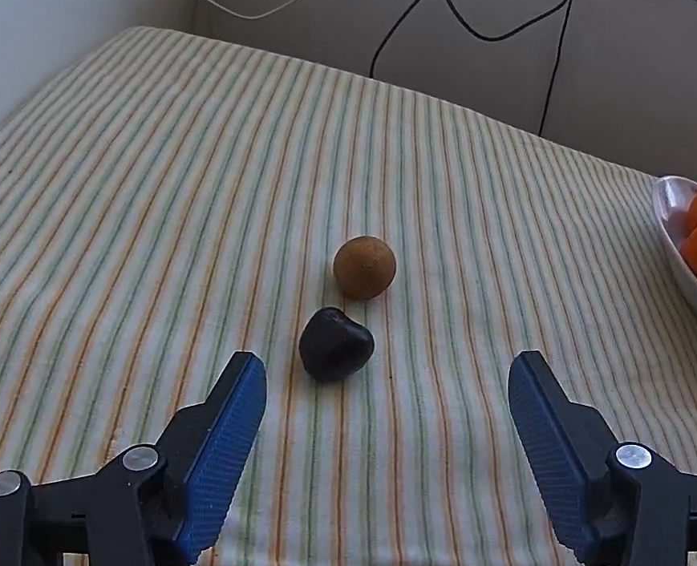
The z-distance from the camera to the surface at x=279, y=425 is 16 cm.
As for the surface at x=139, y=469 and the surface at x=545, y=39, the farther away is the surface at x=545, y=39.
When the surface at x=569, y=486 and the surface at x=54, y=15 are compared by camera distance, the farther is the surface at x=54, y=15.
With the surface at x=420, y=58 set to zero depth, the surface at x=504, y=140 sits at -17 cm.
